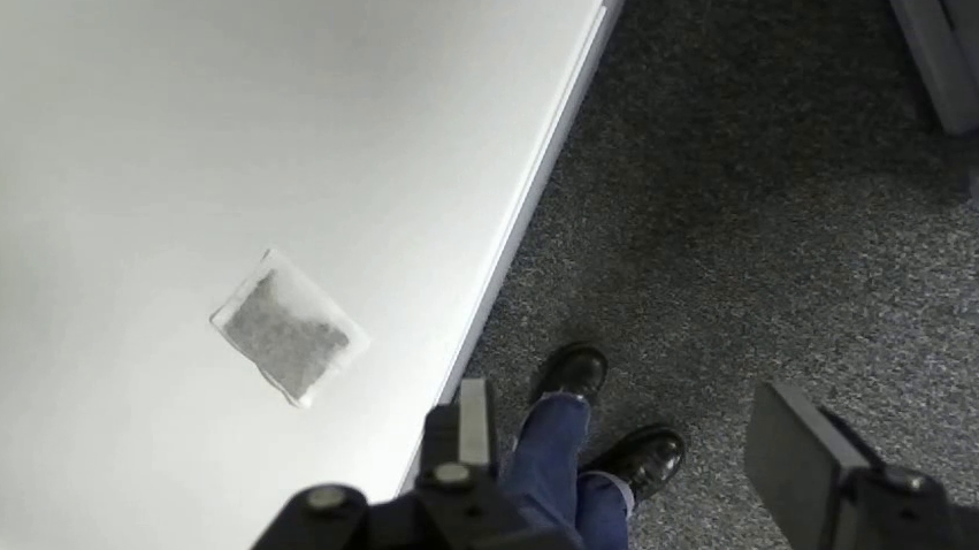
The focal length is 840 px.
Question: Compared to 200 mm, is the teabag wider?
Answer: no

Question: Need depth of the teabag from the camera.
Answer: around 495 mm

